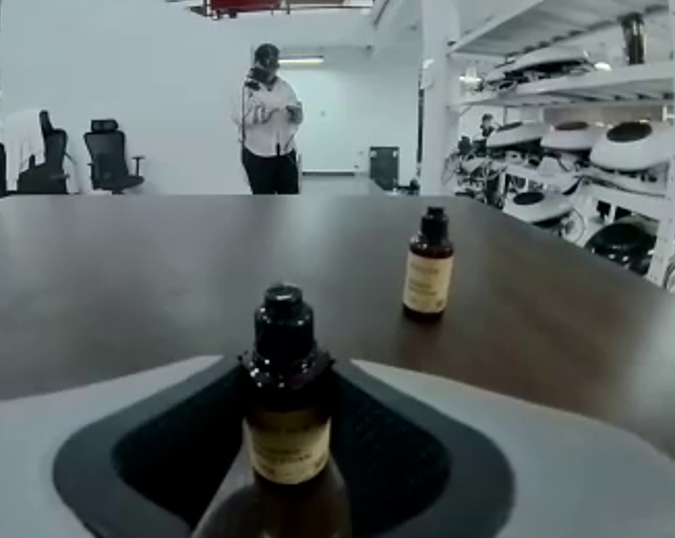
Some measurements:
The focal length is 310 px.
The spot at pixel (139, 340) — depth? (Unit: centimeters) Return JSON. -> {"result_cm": 18.0}
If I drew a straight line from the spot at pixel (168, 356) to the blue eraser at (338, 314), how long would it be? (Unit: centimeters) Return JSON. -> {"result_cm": null}
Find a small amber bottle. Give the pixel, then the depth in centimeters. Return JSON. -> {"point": [286, 400], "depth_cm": 9.9}
